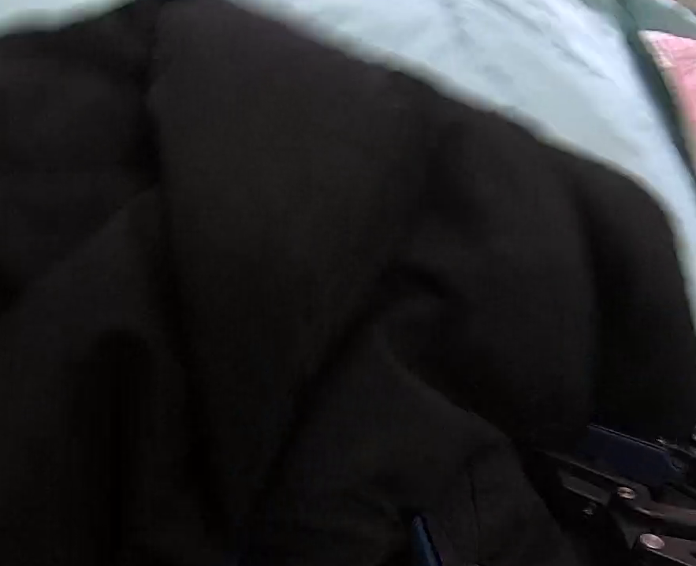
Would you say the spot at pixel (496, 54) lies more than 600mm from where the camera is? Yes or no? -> no
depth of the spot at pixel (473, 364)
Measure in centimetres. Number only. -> 12.1
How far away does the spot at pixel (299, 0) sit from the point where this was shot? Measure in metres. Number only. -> 0.279
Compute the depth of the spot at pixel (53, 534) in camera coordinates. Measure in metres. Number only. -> 0.066
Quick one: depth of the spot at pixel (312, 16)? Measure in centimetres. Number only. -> 27.7
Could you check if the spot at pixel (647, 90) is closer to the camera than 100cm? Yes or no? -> yes
